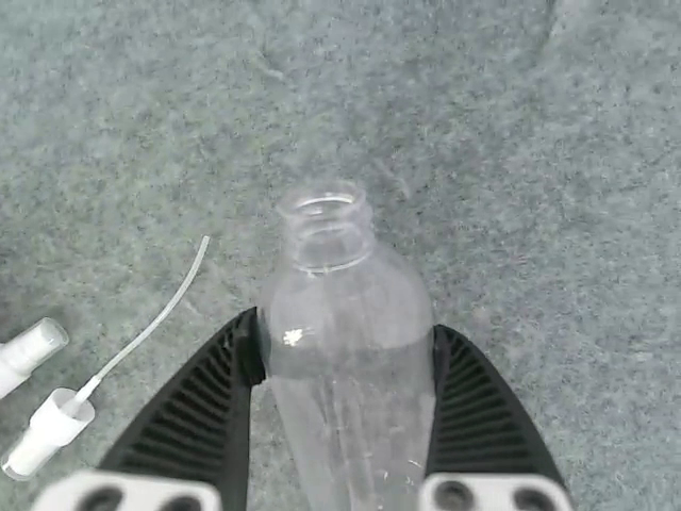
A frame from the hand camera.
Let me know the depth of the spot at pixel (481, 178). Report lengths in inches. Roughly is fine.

The spot at pixel (481, 178) sits about 11 in away.

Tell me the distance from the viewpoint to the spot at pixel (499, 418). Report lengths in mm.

Somewhere near 95 mm.

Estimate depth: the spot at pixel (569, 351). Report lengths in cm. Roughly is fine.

25 cm or so.

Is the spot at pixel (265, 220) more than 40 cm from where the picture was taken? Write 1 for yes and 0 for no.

0

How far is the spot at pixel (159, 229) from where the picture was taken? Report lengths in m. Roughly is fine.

I'd estimate 0.27 m.

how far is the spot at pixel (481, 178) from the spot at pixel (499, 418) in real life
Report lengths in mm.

It's about 195 mm.

